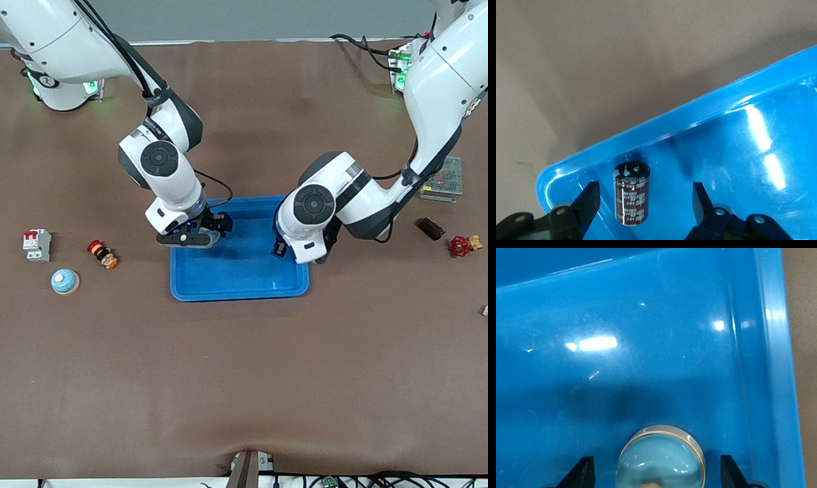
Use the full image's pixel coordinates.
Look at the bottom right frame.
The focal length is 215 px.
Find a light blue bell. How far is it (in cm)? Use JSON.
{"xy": [661, 471], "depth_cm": 13.4}
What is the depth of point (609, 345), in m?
0.163
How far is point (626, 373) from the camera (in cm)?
16.4
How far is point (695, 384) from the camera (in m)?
0.157
